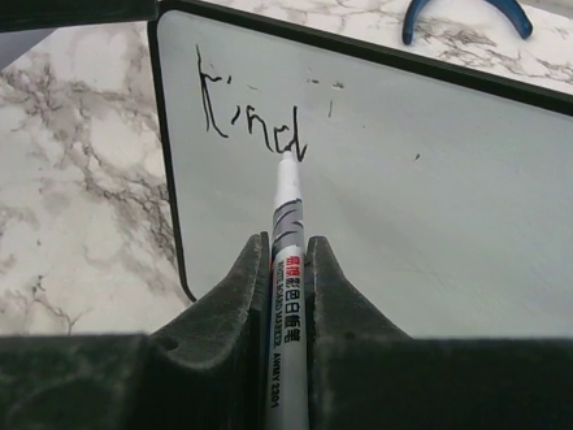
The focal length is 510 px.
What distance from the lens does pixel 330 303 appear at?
0.097 meters

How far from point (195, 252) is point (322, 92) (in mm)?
155

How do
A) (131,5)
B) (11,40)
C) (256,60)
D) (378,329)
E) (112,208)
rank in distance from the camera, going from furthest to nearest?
(11,40), (112,208), (256,60), (131,5), (378,329)

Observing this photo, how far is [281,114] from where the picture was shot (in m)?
0.228

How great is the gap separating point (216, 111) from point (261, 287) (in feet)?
0.512

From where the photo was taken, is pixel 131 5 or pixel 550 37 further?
pixel 550 37

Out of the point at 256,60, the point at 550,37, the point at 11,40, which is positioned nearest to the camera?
the point at 256,60

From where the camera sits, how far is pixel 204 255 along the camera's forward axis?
322 millimetres

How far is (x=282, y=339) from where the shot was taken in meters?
0.102

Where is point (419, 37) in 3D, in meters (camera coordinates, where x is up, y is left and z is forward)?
(0.177, -0.132, 0.489)

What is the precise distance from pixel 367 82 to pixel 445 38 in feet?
1.099

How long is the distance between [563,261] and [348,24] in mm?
384

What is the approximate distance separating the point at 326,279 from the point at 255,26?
136 mm

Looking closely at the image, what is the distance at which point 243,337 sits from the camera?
0.083 metres

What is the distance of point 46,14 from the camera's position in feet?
0.578

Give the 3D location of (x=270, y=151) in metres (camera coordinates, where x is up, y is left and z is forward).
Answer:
(0.031, 0.007, 0.245)

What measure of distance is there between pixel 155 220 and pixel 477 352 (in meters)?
0.406

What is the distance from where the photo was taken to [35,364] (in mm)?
35

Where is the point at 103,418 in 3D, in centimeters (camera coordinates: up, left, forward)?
(-1.5, 1.3, 3.8)

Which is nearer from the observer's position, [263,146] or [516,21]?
[263,146]

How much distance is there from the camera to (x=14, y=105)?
52.3cm

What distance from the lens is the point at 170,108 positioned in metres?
0.262

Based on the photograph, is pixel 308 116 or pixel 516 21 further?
pixel 516 21
